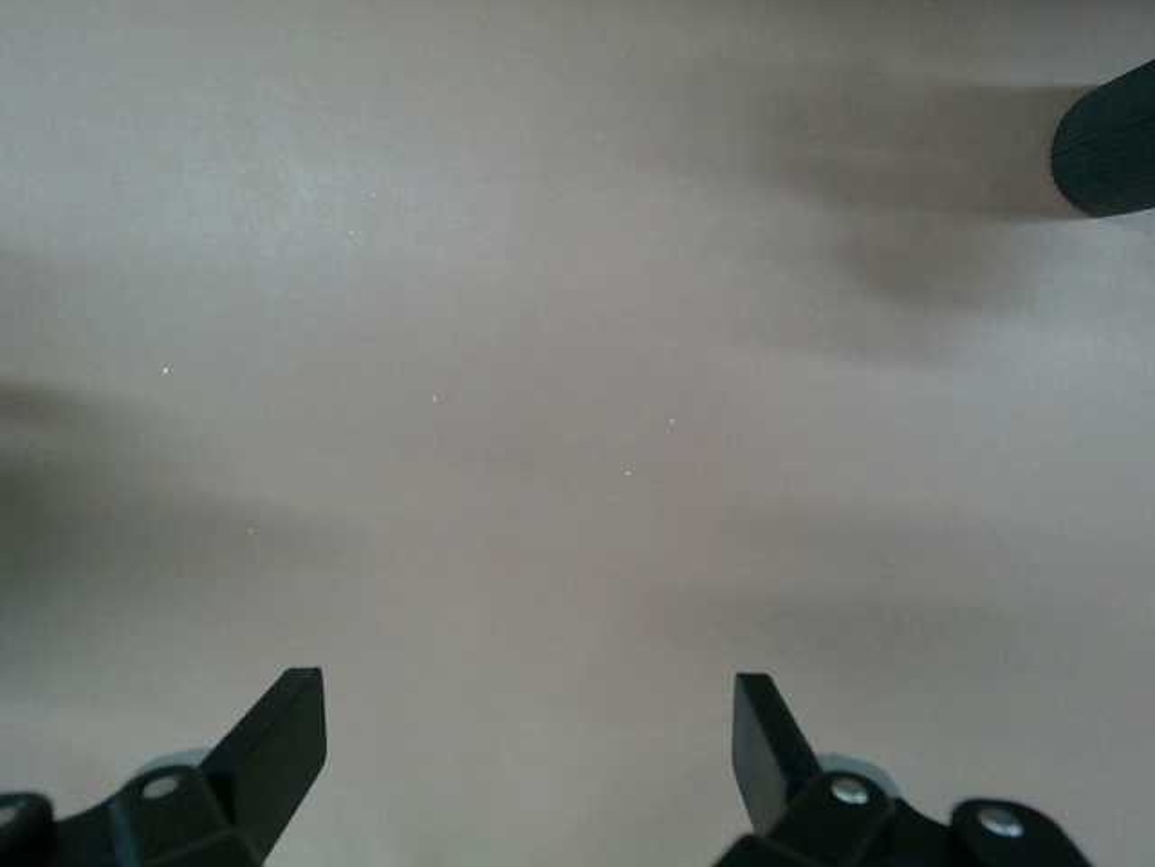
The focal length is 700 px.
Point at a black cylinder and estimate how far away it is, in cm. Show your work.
Location: (1105, 141)
Edges: (1102, 85), (1102, 215)
Apparent size = 215 − 85 = 130 px
Physical size ≈ 8.7 cm
Distance from the camera = focal length × physical size / apparent size = 700 × 8.7 / 130 = 46.8 cm
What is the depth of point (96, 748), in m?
0.621
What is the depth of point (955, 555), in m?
0.574
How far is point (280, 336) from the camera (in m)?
0.558
